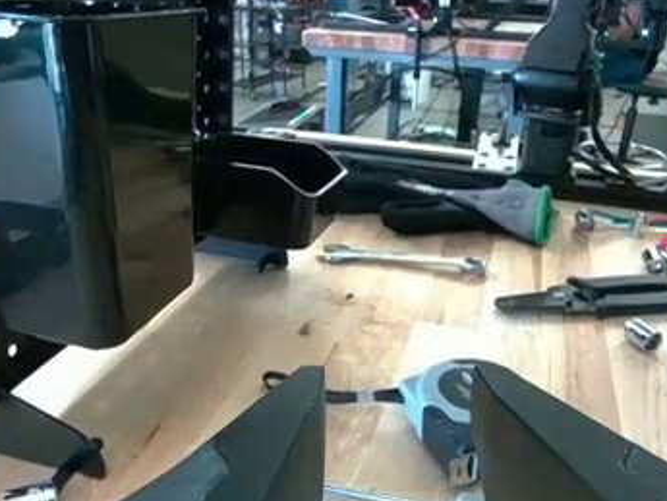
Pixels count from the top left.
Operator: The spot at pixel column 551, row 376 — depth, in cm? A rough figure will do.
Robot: 39 cm
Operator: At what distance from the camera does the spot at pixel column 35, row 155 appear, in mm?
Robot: 234 mm
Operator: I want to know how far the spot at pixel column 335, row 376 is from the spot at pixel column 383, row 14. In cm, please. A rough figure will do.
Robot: 218 cm
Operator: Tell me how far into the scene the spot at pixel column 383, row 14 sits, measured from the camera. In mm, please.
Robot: 2342 mm
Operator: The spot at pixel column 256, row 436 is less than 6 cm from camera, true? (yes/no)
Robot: No
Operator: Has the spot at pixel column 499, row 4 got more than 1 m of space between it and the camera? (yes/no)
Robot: Yes
